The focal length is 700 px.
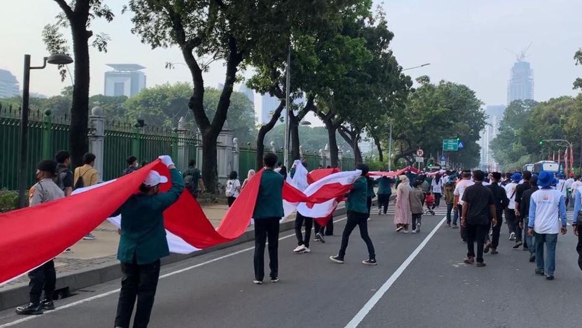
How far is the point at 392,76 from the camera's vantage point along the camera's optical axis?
39.6 metres

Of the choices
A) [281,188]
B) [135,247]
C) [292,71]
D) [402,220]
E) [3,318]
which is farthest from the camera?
[292,71]

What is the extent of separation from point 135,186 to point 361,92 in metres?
29.7

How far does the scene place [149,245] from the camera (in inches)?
263

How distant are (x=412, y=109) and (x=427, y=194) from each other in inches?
1730

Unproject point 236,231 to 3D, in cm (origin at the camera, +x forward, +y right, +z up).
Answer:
(1090, -85, -106)

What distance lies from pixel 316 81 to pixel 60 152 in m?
23.0

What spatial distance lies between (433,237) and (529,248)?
4.22 meters

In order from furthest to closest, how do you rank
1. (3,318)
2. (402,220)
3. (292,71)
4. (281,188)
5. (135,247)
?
1. (292,71)
2. (402,220)
3. (281,188)
4. (3,318)
5. (135,247)

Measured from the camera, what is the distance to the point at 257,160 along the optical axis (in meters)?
33.2

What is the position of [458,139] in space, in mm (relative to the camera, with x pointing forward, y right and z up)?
(73584, 17606, 2535)

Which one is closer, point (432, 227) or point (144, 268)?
point (144, 268)

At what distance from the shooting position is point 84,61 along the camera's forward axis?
57.6 feet

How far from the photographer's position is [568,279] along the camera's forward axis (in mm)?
11182

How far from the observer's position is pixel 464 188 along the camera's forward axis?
55.0 feet

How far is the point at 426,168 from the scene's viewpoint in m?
68.9

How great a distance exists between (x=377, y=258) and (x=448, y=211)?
8.65m

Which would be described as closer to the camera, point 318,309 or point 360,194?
point 318,309

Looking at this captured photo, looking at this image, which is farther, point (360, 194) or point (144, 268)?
point (360, 194)

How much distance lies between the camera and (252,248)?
1508 centimetres

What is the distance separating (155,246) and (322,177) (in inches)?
358

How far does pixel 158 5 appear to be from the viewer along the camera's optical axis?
2451cm

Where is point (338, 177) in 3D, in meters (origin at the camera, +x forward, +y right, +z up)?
(13.70, 0.93, -0.26)
